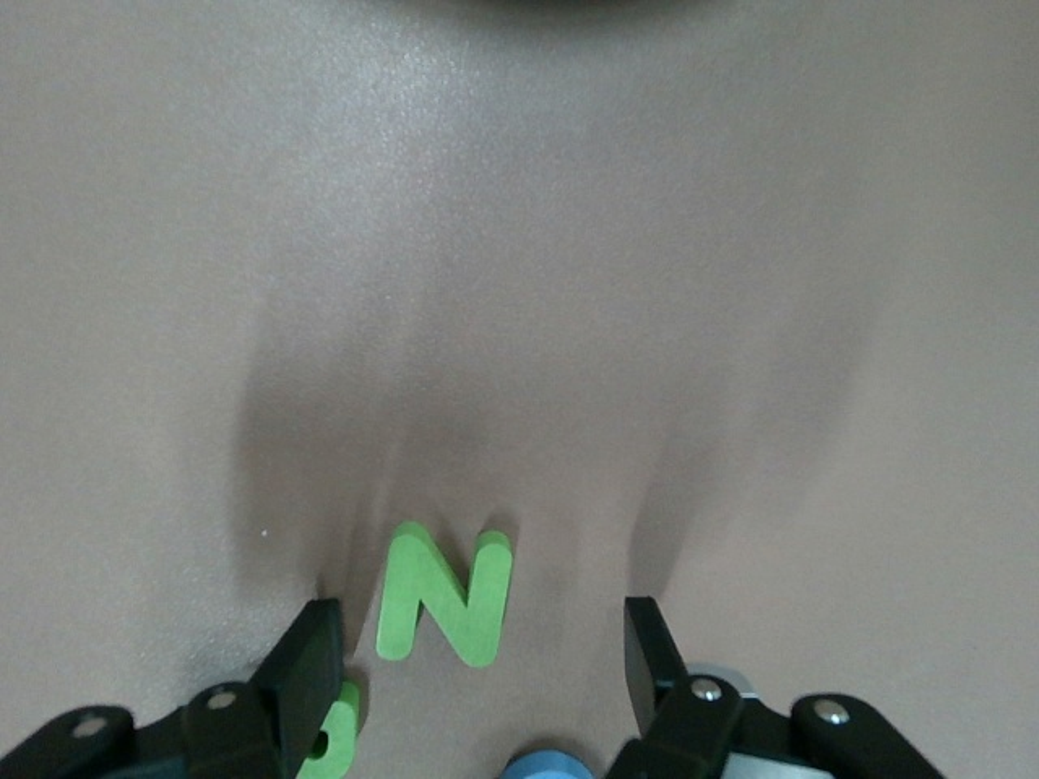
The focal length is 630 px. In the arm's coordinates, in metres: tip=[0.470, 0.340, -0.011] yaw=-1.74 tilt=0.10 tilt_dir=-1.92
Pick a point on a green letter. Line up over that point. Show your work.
Green letter: pixel (419, 580)
Where the gripper would land: (481, 620)
Error right in the image ≈ -0.015 m
Error up in the image ≈ 0.018 m
Image right, in the arm's axes = (cos(yaw), sin(yaw)) = (cos(-1.74), sin(-1.74)) = (-0.168, -0.986)
Image up, in the arm's axes = (-sin(yaw), cos(yaw)) = (0.986, -0.168)
Move = error right × image right + error up × image up = -0.015 × (-0.168, -0.986) + 0.018 × (0.986, -0.168) = (0.020, 0.012) m
New position = tip + move = (0.470, 0.340) + (0.020, 0.012) = (0.490, 0.352) m
Distance to move = √(0.020² + 0.012²) = 0.023 m
Lined up to begin with (within 0.02 m)? 0.023 ≥ 0.02, so no
